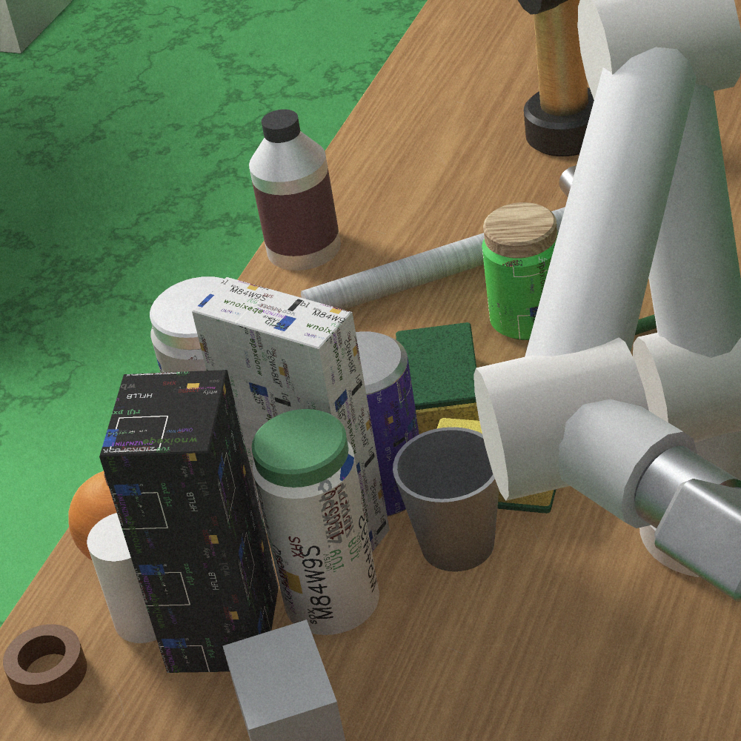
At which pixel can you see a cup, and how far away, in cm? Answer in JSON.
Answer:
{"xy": [449, 475], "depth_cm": 116.6}

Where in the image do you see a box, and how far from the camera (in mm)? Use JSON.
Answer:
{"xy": [190, 515], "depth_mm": 1016}

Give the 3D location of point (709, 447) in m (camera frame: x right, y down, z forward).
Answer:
(0.212, 0.048, 1.064)

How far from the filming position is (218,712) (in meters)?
1.084

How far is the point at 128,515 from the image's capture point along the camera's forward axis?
1020mm

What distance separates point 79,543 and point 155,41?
7.100ft

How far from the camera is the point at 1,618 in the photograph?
210.3 centimetres

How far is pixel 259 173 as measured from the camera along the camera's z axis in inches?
54.68

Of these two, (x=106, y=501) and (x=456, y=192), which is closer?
(x=106, y=501)

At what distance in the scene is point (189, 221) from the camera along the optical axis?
2718mm

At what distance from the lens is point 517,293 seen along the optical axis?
50.87 inches

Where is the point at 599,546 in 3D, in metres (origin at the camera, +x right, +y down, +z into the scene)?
(0.155, 0.119, 1.152)

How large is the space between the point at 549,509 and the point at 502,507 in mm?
33

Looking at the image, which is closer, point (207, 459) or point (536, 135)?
point (207, 459)

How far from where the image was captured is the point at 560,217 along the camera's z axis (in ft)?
4.614

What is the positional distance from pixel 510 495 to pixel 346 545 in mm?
210

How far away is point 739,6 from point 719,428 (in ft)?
2.506

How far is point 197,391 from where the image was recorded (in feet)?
3.358

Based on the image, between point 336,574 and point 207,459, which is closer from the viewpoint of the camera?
point 207,459
